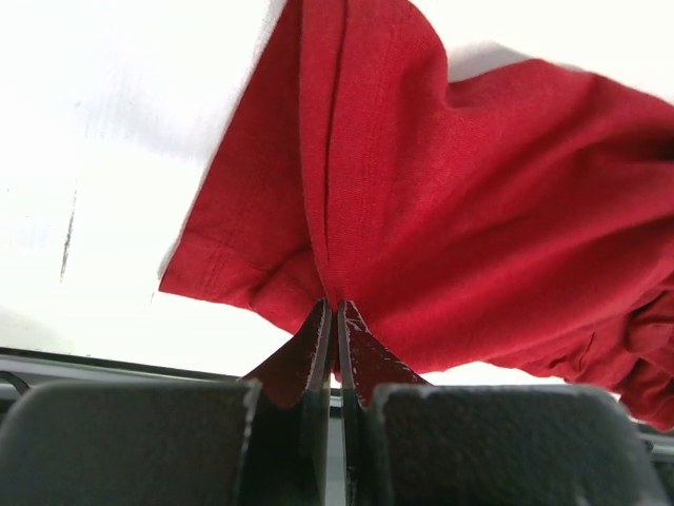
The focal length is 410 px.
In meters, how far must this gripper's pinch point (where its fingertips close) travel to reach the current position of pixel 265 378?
0.074

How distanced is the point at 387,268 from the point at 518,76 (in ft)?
0.348

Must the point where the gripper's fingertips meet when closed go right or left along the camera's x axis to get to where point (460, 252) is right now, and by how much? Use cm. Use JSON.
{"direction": "right", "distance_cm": 6.5}

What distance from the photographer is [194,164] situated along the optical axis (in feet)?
0.584

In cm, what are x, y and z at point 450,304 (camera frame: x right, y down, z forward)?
(5.8, 2.3, 21.7)

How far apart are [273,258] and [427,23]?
0.413 ft

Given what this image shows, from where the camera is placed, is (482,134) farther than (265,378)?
Yes

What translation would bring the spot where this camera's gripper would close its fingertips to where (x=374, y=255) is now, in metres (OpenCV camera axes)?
(0.018, -0.019, 0.046)

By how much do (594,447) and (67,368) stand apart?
0.249 m

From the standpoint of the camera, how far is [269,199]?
196mm

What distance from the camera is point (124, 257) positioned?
0.192m

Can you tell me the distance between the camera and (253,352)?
243 mm

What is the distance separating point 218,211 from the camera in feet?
0.627

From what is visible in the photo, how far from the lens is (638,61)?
0.674 feet

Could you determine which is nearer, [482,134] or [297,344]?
[297,344]

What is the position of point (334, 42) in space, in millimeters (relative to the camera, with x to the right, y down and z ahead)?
(-2, -83, 158)

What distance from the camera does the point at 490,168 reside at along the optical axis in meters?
0.203

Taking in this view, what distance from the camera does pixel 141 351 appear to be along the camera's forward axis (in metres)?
0.223

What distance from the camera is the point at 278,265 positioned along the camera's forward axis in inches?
8.42

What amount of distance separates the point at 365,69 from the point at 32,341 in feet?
0.669

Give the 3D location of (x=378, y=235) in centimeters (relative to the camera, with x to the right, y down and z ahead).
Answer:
(1.8, -1.1, 19.2)

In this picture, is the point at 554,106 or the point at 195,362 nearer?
the point at 554,106

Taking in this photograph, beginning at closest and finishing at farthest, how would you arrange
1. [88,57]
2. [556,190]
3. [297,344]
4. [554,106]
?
[297,344]
[88,57]
[554,106]
[556,190]

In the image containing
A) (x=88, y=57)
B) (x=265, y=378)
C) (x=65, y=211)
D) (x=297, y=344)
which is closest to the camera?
(x=265, y=378)

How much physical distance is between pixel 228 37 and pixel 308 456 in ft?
0.508

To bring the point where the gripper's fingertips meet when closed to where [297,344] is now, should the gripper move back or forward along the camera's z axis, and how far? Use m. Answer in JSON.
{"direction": "back", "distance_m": 0.050}
